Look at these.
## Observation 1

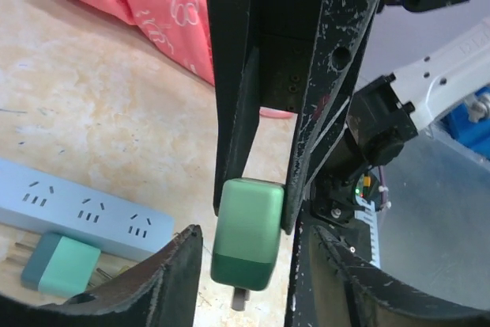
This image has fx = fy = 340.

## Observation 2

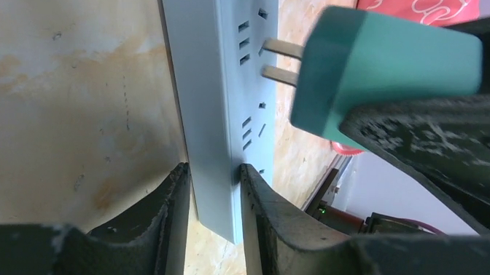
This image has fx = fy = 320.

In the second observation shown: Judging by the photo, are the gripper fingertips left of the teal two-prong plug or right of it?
Left
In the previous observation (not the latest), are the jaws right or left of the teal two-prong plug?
Right
